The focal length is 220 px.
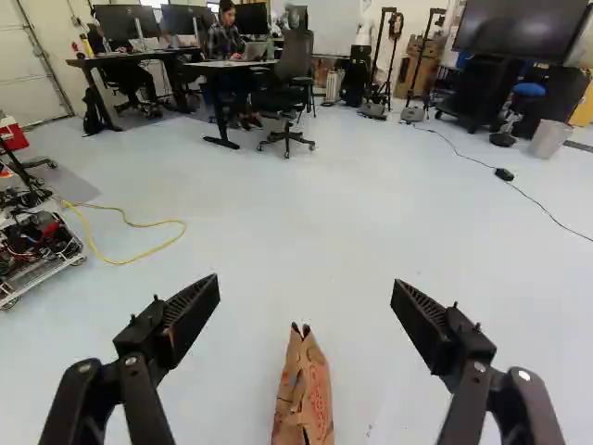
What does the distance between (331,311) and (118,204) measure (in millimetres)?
1764

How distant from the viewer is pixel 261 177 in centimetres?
203.2

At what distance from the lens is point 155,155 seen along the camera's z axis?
236.1 centimetres

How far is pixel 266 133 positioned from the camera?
297.0cm

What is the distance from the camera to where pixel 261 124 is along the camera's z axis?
315.2 centimetres

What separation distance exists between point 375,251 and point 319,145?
1808 millimetres

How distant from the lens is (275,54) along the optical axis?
287.3cm

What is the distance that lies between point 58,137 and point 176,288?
11.189 feet

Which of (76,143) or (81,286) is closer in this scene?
(81,286)

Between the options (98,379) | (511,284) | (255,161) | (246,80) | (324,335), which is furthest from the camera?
(246,80)

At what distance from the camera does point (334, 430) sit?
0.727 meters

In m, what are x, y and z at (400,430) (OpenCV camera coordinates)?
(0.323, 0.669, 0.730)

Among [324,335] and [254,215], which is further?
[254,215]

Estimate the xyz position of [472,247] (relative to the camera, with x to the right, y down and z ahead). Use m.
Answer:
(1.054, 0.101, 1.383)

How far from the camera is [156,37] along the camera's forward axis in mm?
2967

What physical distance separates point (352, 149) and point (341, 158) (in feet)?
1.056

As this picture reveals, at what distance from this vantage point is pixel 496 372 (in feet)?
0.342

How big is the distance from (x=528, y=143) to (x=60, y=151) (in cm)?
585.0

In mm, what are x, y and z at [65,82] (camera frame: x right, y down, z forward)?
(-3664, -2295, 3229)

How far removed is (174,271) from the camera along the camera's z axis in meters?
1.207

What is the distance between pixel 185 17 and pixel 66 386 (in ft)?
15.595

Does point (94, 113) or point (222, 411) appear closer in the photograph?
point (222, 411)

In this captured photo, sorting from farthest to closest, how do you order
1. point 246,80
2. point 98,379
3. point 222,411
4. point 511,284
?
point 246,80 → point 511,284 → point 222,411 → point 98,379
